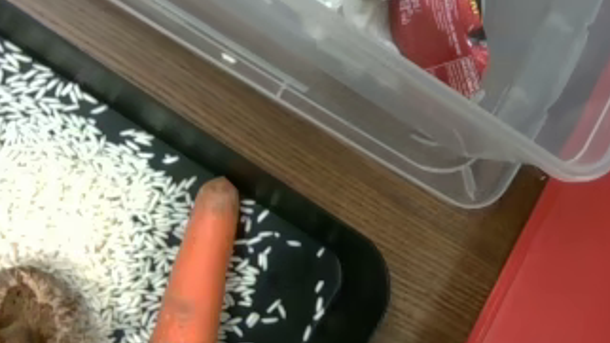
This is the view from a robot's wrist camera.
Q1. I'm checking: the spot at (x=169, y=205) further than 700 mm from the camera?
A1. no

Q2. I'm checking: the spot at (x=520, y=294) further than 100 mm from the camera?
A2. yes

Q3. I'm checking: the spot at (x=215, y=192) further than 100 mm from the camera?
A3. yes

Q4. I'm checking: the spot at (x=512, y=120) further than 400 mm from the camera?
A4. no

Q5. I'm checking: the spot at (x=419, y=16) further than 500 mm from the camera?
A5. no

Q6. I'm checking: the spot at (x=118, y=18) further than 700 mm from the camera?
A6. no

